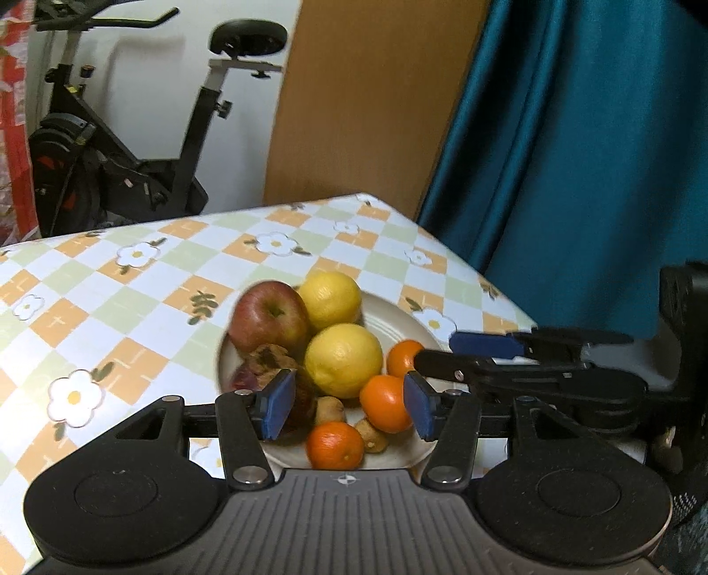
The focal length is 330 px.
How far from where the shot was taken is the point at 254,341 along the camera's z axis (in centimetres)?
23.2

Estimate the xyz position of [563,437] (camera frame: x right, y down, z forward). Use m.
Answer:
(0.057, 0.037, 0.068)

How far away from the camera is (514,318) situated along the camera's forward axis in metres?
0.42

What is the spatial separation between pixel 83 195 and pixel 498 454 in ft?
4.21

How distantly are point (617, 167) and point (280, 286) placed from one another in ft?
1.46

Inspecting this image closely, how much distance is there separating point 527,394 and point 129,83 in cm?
144.7

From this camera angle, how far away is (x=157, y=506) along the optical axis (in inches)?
1.76

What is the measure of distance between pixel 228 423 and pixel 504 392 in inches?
4.96

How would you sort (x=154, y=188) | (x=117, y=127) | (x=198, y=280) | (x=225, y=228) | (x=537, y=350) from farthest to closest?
(x=117, y=127)
(x=154, y=188)
(x=225, y=228)
(x=198, y=280)
(x=537, y=350)

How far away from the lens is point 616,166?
1.000ft

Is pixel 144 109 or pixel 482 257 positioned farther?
pixel 144 109

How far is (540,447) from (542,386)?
86 millimetres

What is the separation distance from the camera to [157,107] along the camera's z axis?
0.94 meters

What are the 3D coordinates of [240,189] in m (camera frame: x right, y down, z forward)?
(-0.414, -0.422, 1.192)

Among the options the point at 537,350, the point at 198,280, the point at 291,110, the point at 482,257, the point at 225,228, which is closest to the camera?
the point at 537,350

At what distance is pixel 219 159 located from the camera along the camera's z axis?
3.619 feet

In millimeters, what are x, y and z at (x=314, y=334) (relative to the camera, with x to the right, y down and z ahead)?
(-29, 31, 282)

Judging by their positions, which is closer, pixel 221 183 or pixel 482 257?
pixel 482 257

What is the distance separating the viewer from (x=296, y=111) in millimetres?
518

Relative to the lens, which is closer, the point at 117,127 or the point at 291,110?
the point at 291,110

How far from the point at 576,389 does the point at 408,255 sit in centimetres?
36.9

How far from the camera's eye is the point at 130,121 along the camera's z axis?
948mm

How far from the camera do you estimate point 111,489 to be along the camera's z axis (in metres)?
0.04
